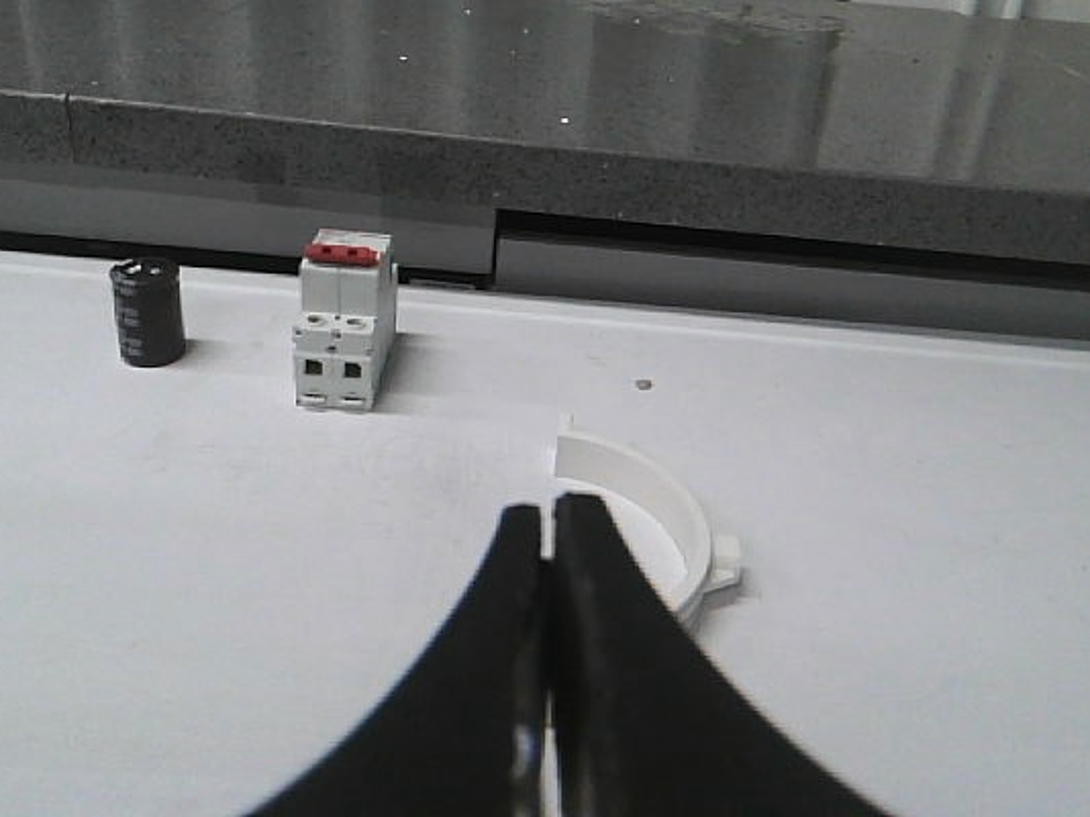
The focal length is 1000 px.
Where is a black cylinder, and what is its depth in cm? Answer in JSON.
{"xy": [145, 284], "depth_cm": 46.4}
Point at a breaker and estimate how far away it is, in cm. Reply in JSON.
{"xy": [345, 270], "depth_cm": 45.3}
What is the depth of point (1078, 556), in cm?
42.0
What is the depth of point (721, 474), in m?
0.450
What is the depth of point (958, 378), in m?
0.547
